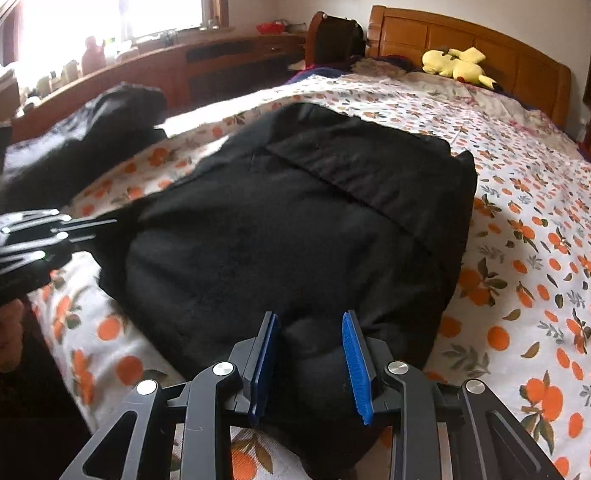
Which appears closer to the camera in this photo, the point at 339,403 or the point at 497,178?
the point at 339,403

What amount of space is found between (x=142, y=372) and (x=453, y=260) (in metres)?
0.217

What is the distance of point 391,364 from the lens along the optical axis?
0.233 feet

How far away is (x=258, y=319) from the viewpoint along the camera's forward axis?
0.399ft

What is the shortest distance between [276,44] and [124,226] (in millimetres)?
1788

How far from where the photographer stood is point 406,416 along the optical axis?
49mm

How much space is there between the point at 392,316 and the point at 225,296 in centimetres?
8.6

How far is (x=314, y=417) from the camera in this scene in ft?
0.300

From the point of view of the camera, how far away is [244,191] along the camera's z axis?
0.163m

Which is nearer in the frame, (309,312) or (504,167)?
(309,312)

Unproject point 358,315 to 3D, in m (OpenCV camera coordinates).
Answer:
(0.031, 0.037, 0.120)

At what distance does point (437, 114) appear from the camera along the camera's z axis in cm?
62.3

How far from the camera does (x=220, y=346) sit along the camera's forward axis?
0.114 m

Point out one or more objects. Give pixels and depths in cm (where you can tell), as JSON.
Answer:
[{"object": "garment", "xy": [304, 230], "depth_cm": 14.6}, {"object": "orange-print bed", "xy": [557, 264]}]

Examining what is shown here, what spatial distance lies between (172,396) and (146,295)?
8.9cm

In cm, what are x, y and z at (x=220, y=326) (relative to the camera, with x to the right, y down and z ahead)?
(-3.8, 4.3, 12.0)

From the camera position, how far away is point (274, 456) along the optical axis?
0.100 metres
